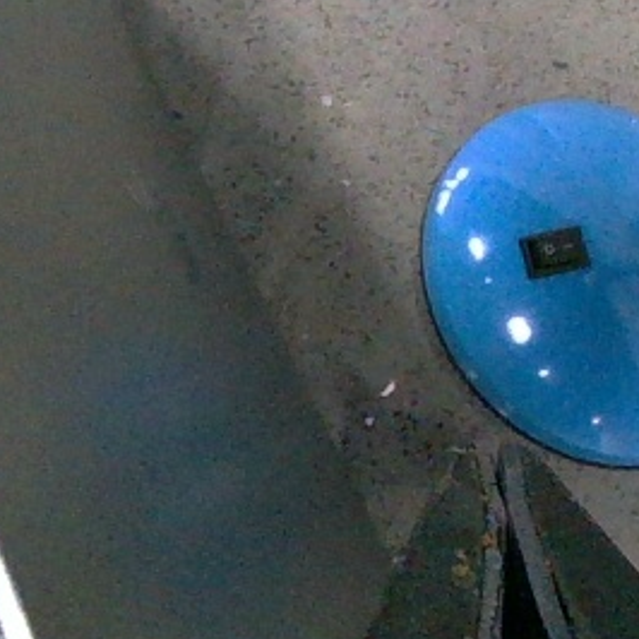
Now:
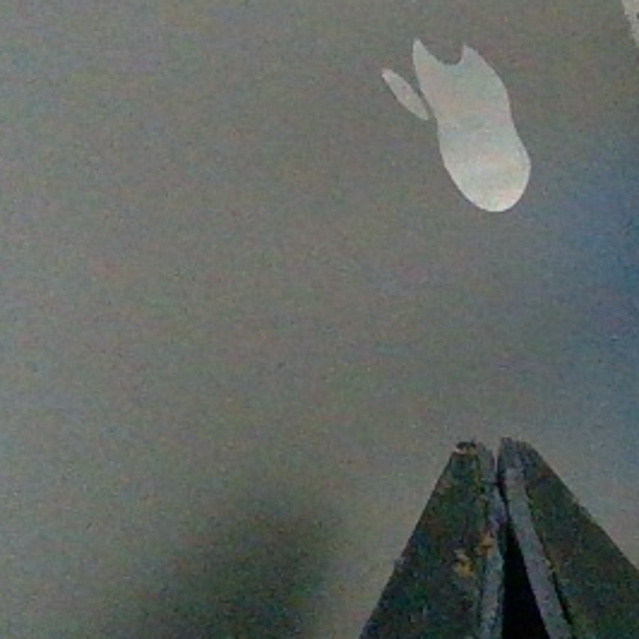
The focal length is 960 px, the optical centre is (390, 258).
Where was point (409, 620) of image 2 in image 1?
on the gripper
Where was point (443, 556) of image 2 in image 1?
on the gripper
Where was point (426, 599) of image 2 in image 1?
on the gripper
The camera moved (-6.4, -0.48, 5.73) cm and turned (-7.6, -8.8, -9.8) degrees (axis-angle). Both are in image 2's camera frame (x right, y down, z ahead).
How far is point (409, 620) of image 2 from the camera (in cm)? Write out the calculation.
In image 1: it moves with the camera, so can't triangulate
Estimated depth ≈ 7.1 cm
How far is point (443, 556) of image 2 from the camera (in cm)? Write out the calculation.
In image 1: it moves with the camera, so can't triangulate
Estimated depth ≈ 7.8 cm
